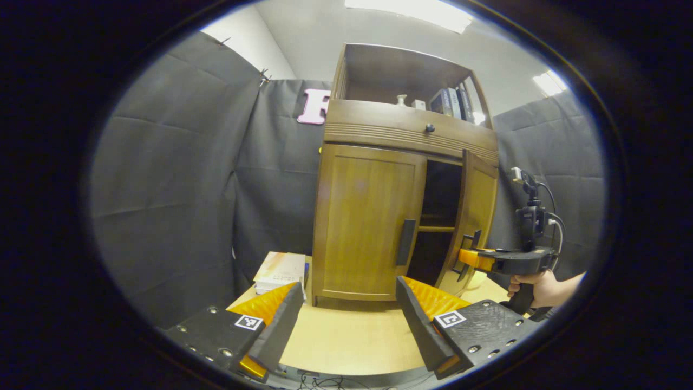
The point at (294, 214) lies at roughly 98.5 cm from the camera.
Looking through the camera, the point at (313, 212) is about 100.1 cm away.
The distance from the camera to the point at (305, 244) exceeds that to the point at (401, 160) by 55.9 cm.
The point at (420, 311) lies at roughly 8.0 cm from the camera.
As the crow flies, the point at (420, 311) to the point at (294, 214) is 97.4 cm.
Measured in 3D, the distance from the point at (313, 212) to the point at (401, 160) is 68.9 cm.
